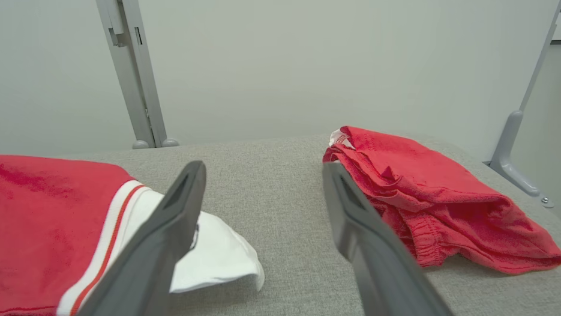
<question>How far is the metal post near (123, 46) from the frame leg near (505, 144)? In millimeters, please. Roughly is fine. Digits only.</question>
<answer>1043</answer>
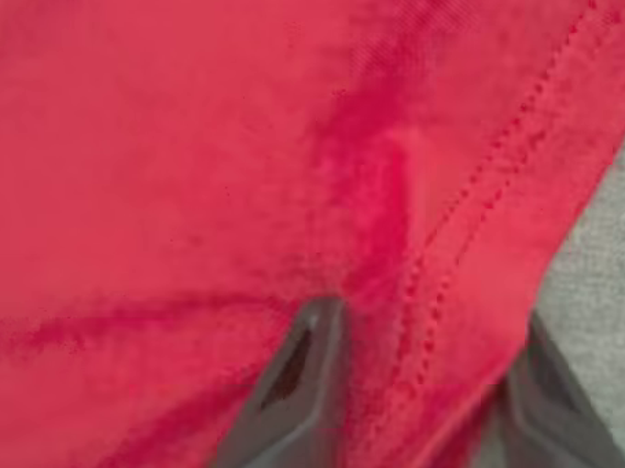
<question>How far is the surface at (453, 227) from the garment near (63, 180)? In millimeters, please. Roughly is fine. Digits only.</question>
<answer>64</answer>
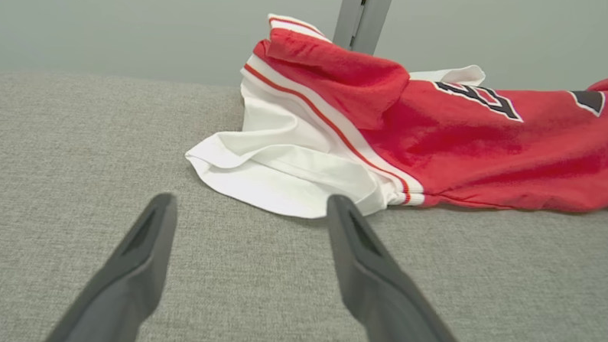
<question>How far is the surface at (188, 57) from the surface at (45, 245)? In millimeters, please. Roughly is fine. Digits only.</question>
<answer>505</answer>
